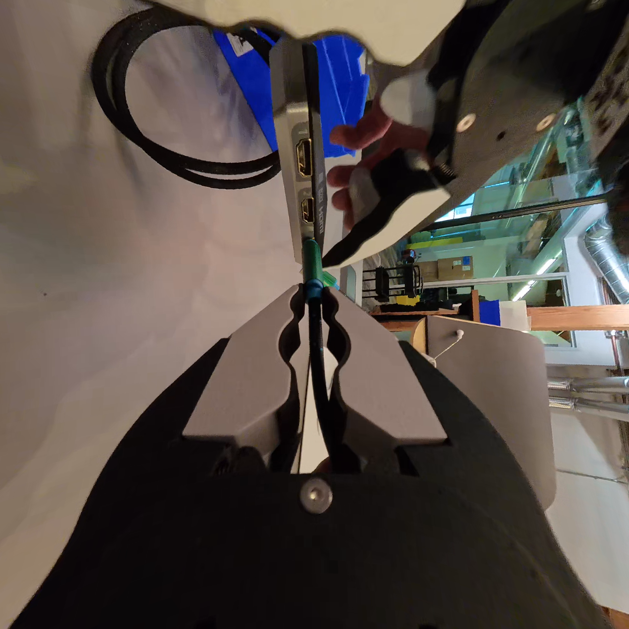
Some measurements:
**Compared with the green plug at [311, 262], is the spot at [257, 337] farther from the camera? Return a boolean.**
False

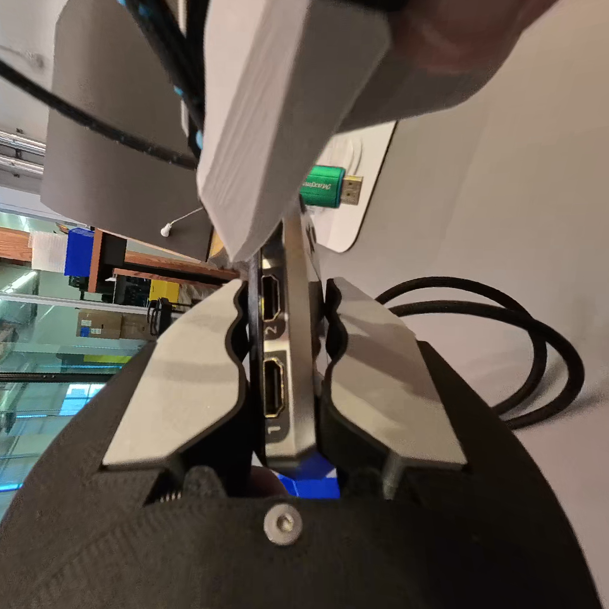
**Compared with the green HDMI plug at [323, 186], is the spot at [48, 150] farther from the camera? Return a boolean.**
True

